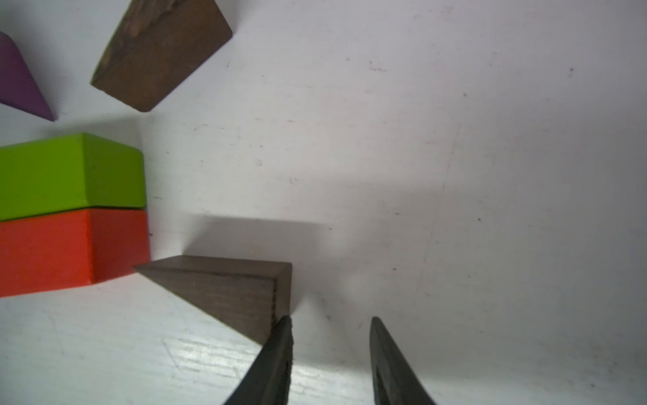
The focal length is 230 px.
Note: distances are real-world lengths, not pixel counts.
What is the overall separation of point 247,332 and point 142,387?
3.25 inches

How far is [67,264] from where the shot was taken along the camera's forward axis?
92mm

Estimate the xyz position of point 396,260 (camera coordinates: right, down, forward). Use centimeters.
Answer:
(3.6, 2.8, 11.5)

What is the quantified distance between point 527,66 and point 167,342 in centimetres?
23.1

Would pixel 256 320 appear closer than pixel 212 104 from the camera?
Yes

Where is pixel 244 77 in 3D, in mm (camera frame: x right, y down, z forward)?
(-43, -63, 124)

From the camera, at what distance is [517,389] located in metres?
0.109

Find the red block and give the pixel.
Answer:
(45, 255)

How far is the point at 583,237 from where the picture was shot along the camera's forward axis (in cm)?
11.3

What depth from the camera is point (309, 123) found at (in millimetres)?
120

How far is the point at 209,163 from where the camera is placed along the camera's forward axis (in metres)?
0.121

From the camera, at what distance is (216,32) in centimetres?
12.0

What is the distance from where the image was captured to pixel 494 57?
0.121m

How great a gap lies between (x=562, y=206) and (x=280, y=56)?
0.163 m

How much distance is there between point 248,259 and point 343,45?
118mm

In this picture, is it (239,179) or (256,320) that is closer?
(256,320)

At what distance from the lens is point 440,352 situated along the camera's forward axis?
111 millimetres

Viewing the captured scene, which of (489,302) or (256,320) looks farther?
(489,302)
